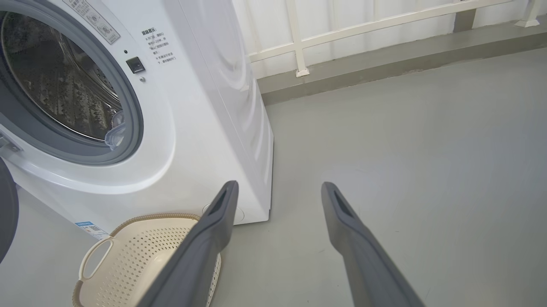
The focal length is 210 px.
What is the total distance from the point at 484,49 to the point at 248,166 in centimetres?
119.6

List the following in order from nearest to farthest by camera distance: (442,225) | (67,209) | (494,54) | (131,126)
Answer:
(131,126)
(442,225)
(67,209)
(494,54)

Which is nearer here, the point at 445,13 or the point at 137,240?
the point at 137,240

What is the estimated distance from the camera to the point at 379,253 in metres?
0.069

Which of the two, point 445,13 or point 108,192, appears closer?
point 108,192

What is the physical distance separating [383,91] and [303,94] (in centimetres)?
37.1

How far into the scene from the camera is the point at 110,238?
0.512m

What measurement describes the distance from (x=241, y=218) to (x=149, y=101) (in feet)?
1.129

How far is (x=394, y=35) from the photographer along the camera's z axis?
1.113 metres

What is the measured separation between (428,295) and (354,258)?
1.470ft

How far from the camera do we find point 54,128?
469mm

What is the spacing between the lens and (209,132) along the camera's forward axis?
0.386 m

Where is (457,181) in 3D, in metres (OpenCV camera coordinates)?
(0.459, 0.073, 0.518)

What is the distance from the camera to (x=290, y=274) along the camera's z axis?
0.463 meters

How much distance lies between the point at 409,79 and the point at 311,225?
849 millimetres

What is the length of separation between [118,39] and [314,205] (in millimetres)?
540

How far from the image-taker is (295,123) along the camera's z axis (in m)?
0.939

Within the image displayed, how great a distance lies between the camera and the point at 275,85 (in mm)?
1126

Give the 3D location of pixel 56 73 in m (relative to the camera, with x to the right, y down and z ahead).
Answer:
(-0.547, -0.199, 0.510)

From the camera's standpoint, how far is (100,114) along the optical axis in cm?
55.2

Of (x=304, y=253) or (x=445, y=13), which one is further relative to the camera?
(x=445, y=13)

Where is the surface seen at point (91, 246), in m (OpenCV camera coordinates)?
(-0.613, 0.319, 0.696)

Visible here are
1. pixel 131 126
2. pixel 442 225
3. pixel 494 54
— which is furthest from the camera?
pixel 494 54
